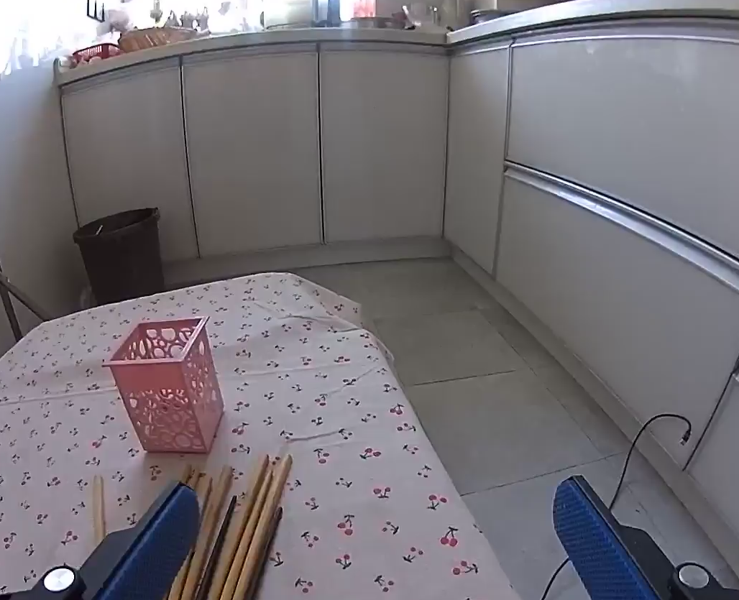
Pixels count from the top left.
I'm trying to figure out if the point at (525, 371) or the point at (584, 547) is closer to the camera. Which? Reply in plain English.
the point at (584, 547)
Is the point at (163, 507) nearer to the point the photo was taken from than the point at (322, 225)? Write 1 for yes and 0 for no.
1
Is the point at (400, 374) nearer to the camera than the point at (410, 75), or the other way round? Reply in plain English.
The point at (400, 374) is closer.
Length of the straight line joining the point at (525, 371) and the point at (400, 374)? A rough figure will do. Reply in plain English.
About 28cm apart.
Please report the distance between the lens and the point at (586, 177). A rough figure will do. Reply in plain English.
About 73cm from the camera.
Straight-line distance, the point at (322, 225) to the point at (410, 75)? A rough figure will do. Reply in plain English.
Approximately 56cm.
